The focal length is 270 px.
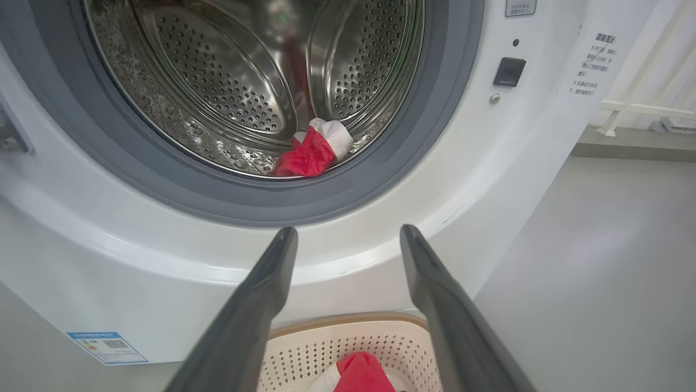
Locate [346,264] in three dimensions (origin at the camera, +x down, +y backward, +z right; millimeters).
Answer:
(68, -335, -6)

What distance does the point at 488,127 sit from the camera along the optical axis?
0.828 ft

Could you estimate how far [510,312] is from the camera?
0.592 metres

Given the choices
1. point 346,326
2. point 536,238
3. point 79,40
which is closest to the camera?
point 79,40

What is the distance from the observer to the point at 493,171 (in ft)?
0.891

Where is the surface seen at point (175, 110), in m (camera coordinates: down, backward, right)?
(-0.190, -0.492, -0.335)

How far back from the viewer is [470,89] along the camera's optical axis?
228 mm

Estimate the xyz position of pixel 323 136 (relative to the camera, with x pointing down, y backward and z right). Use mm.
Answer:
(-90, -326, -34)

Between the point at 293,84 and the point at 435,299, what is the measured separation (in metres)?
0.558

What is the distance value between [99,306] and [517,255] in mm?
879

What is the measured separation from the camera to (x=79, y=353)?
442 mm

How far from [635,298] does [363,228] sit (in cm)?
81.2

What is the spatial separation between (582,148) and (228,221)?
1.650m

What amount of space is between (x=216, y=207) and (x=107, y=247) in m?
0.118

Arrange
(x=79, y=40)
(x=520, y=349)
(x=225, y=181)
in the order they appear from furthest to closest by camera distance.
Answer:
1. (x=520, y=349)
2. (x=225, y=181)
3. (x=79, y=40)

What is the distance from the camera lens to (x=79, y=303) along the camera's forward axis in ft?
0.976

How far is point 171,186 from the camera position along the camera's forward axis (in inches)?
9.68

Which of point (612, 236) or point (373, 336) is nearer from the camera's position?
point (373, 336)

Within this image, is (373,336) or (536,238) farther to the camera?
(536,238)

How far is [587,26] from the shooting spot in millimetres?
189

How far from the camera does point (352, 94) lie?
21.98 inches

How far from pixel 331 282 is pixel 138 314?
25.1 centimetres

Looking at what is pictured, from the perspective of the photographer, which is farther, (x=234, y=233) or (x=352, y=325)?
(x=352, y=325)
